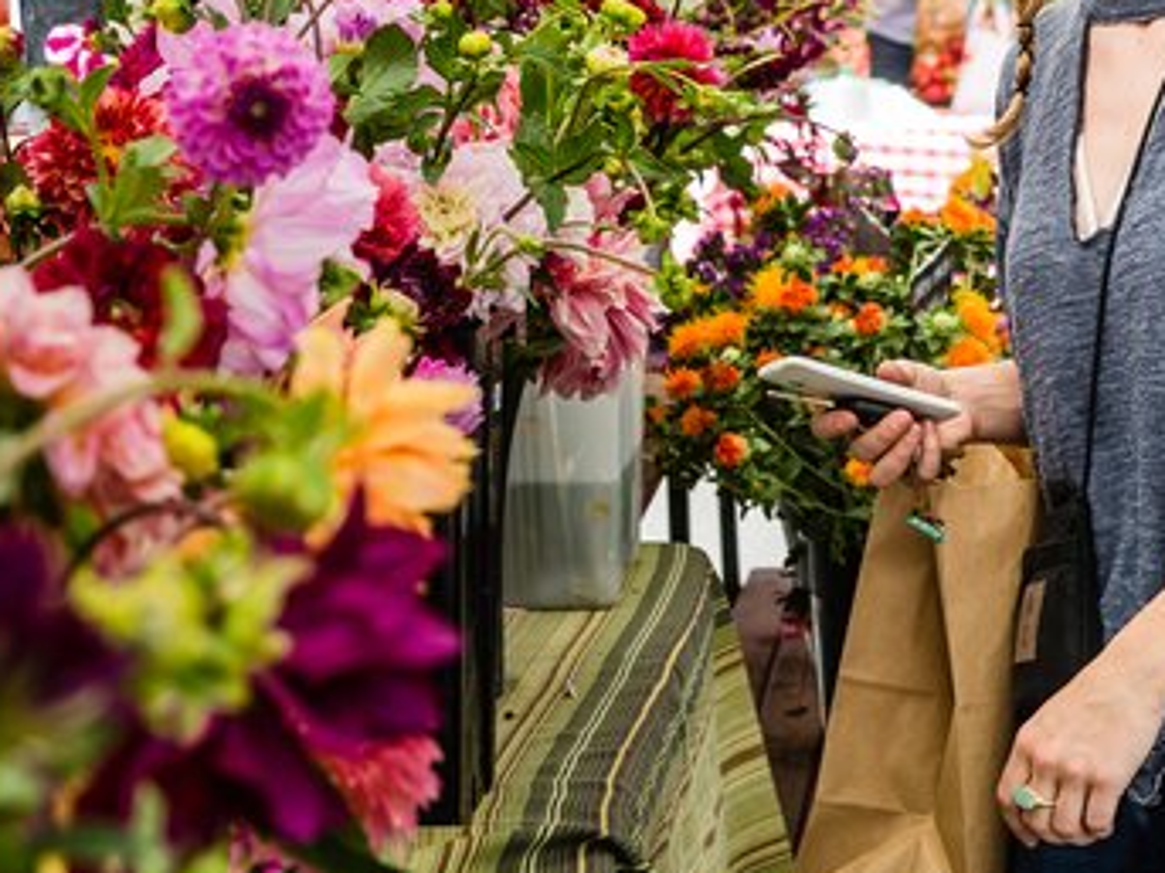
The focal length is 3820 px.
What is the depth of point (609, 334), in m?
2.479
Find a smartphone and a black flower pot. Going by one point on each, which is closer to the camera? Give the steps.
Smartphone: pixel (854, 388), depth ≈ 276.3 cm
Black flower pot: pixel (473, 606), depth ≈ 246.8 cm
Depths: 246.8 < 276.3
Closer to the camera: black flower pot
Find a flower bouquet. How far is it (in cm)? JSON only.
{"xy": [813, 310], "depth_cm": 360.4}
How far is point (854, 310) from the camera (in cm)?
361.4
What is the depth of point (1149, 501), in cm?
272.0
